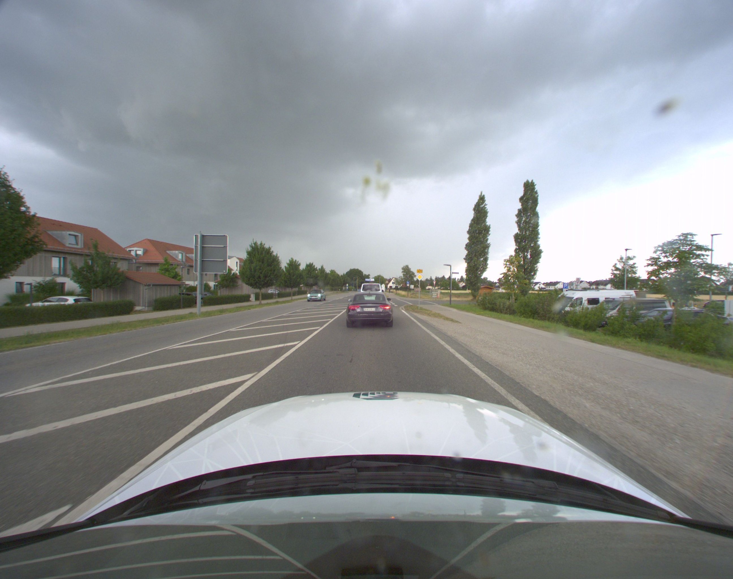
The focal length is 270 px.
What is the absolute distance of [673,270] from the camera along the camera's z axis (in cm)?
1132

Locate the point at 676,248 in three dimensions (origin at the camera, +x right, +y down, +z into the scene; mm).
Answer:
(12724, -1625, 11451)

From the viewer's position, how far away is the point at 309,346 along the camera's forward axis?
7.26 m

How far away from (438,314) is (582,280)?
2435 cm

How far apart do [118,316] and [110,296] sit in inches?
325

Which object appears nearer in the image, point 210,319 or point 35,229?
point 35,229

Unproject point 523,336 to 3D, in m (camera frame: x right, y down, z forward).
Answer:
(5.33, 1.69, 9.61)

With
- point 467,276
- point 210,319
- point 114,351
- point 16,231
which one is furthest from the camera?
point 467,276

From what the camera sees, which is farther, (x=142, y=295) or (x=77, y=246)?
(x=77, y=246)

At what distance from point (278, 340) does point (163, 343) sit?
3.22 m

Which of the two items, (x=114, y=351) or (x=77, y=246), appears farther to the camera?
(x=77, y=246)

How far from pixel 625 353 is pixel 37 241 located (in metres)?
20.4

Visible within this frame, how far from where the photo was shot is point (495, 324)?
1291cm

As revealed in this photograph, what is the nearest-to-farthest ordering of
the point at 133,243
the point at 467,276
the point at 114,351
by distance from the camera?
the point at 114,351, the point at 467,276, the point at 133,243

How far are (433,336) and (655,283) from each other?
36.8 ft

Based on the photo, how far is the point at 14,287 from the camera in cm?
2685

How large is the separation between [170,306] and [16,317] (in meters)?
11.1

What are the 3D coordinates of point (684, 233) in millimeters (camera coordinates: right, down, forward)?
(12789, -2213, 11217)

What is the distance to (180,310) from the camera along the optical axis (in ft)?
85.0

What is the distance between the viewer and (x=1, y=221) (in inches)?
366

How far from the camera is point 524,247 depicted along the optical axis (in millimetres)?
38511

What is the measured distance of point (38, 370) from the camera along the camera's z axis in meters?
5.37

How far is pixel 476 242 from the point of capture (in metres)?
39.6
